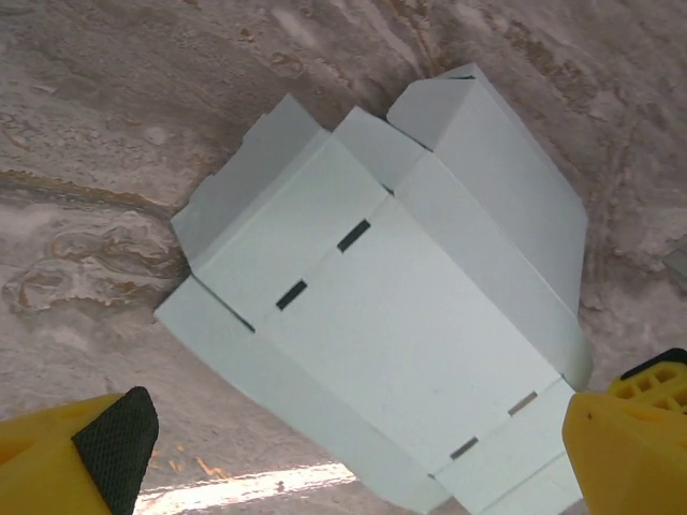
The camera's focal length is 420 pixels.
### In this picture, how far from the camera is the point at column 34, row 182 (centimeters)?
20.7 centimeters.

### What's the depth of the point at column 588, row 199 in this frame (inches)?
15.5 inches.

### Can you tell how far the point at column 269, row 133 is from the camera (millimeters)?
235 millimeters.

